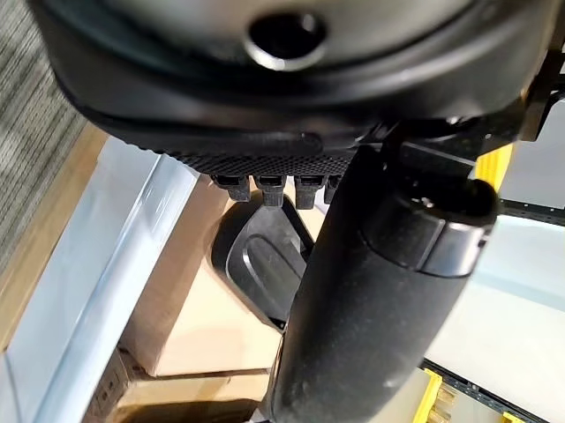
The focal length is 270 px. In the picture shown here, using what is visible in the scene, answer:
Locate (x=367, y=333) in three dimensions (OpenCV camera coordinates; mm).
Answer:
(18, 28, 68)

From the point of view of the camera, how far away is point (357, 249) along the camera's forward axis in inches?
2.42

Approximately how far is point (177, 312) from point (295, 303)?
291mm

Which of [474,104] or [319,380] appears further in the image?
[319,380]

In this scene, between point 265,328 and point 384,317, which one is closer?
point 384,317

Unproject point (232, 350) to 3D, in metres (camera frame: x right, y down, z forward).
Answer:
(-0.091, 0.183, 0.389)

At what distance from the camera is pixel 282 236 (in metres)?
0.386

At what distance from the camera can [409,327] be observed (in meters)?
0.066

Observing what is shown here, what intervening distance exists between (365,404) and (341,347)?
23 mm

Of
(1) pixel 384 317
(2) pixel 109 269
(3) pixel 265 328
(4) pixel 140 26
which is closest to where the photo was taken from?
(4) pixel 140 26

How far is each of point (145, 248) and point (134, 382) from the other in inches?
8.21

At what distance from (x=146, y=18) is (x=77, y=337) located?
0.267 metres

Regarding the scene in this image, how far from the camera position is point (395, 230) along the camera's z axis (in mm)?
57

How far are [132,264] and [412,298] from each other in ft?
0.692

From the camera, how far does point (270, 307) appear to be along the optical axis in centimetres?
39.9

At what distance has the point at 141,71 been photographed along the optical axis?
4.7cm

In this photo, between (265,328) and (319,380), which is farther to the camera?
(265,328)

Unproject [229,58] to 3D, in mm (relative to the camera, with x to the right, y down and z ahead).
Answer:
(-11, -29, 46)

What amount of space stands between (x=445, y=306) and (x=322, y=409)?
0.049 meters

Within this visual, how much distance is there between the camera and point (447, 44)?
4.0cm

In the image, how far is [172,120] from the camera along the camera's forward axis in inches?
2.15

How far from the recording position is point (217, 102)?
0.167 ft

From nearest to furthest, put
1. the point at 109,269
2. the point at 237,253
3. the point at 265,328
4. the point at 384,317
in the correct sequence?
the point at 384,317 → the point at 109,269 → the point at 237,253 → the point at 265,328
